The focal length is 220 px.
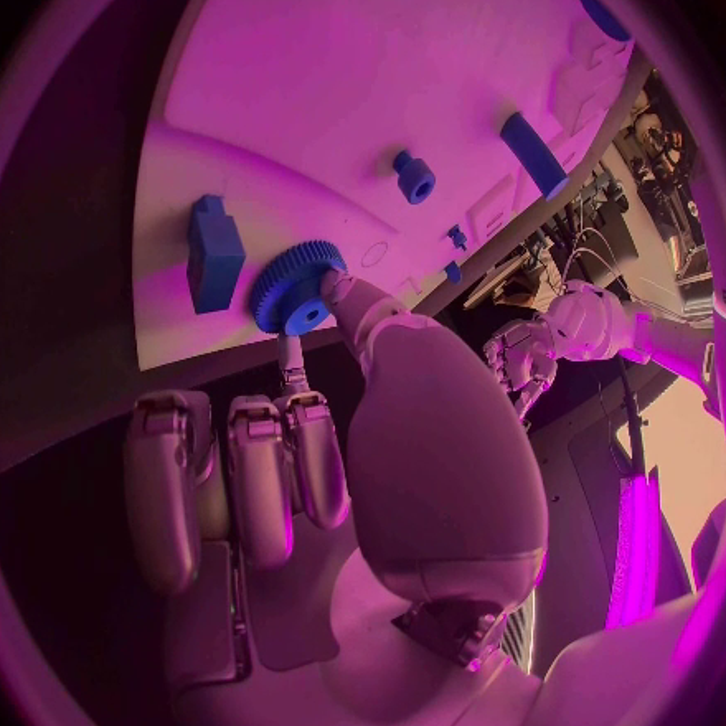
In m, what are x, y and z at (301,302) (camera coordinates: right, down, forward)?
(-0.033, -0.026, 0.115)

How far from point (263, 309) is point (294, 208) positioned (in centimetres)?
4.8

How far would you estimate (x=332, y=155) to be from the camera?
65mm

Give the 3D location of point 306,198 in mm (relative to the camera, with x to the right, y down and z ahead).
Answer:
(-23, -56, 83)

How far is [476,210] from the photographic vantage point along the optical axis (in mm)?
181

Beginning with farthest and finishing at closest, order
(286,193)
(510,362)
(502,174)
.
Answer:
(510,362) > (502,174) > (286,193)

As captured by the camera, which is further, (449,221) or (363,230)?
(449,221)

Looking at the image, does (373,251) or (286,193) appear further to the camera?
(373,251)

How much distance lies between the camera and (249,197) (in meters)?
0.066

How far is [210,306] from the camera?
0.059 m

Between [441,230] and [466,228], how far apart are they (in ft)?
0.179

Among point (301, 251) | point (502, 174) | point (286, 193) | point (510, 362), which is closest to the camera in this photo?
point (286, 193)

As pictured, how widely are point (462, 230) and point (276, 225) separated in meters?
0.211

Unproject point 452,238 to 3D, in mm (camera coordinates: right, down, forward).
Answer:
(93, -102, 207)

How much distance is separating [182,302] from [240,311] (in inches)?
1.51

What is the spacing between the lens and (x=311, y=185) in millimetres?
79

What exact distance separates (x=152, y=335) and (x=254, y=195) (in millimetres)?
82

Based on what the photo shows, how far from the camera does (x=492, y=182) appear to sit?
0.503 ft

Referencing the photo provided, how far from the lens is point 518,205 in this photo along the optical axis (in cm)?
22.1

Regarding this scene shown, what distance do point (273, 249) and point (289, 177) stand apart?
0.034 m

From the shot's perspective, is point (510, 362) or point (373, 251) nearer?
point (373, 251)

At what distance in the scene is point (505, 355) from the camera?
0.293 m

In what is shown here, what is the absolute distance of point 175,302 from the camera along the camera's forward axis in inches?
3.18
